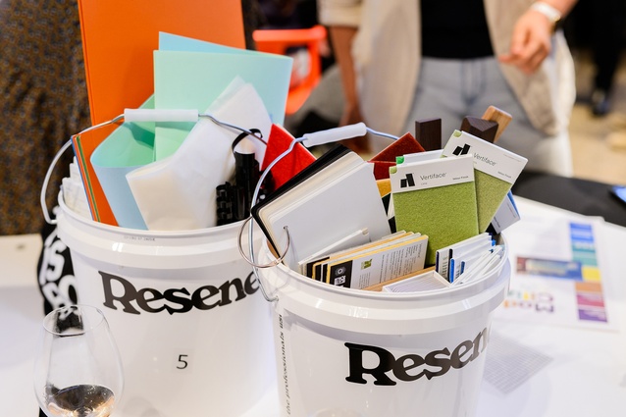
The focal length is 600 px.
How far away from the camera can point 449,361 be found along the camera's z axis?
55 cm

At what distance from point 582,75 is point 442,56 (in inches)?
168

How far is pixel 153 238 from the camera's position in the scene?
0.62m

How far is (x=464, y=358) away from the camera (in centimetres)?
56

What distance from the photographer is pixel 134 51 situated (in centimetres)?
77

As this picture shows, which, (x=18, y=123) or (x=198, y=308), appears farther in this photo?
(x=18, y=123)

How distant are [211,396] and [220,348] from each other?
65 millimetres

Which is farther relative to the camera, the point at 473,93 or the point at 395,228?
the point at 473,93

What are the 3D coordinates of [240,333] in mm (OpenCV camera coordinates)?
(-81, 141, 679)

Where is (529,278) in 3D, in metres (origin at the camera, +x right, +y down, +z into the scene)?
(0.37, 0.12, 1.03)

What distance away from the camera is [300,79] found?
3311 mm

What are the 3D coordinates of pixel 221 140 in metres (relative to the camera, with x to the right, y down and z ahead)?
(-0.10, -0.08, 0.67)

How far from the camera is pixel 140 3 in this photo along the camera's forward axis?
30.0 inches

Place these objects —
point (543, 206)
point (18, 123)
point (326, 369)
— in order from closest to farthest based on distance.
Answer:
1. point (326, 369)
2. point (18, 123)
3. point (543, 206)

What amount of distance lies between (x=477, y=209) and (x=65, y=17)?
2.54ft

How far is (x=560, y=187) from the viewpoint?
4.55ft

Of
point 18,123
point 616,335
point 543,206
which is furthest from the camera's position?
point 543,206

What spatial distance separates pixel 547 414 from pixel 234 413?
380 millimetres

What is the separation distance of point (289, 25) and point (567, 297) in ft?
10.3

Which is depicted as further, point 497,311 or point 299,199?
point 497,311

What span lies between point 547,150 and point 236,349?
50.3 inches

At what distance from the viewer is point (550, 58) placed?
5.48 ft

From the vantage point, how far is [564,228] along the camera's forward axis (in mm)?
1190
